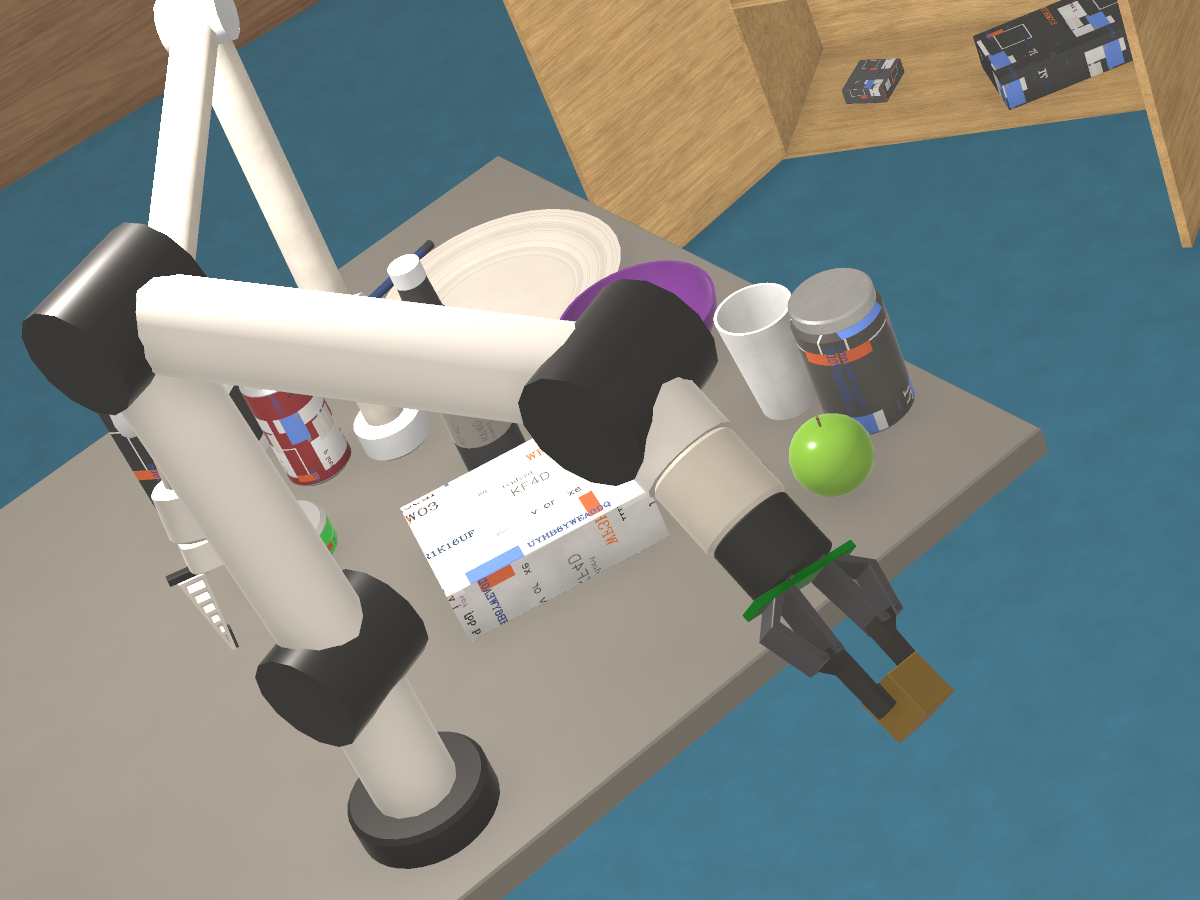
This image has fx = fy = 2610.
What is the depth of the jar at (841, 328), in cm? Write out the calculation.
Physical size ≈ 14.6 cm
Opposite edges: (820, 272), (881, 430)
Apparent size = sqrt((881 - 820)^2 + (430 - 272)^2) = 169 px
Distance from the camera = focal length * physical size / apparent size = 2610 * 14.6 / 169 = 225.5 cm
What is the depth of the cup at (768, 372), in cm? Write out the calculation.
Physical size ≈ 12.0 cm
Opposite edges: (747, 287), (780, 419)
Apparent size = sqrt((780 - 747)^2 + (419 - 287)^2) = 136 px
Distance from the camera = focal length * physical size / apparent size = 2610 * 12.0 / 136 = 230.3 cm
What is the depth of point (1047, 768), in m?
2.946
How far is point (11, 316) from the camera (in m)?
4.568
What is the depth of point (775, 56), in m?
4.073
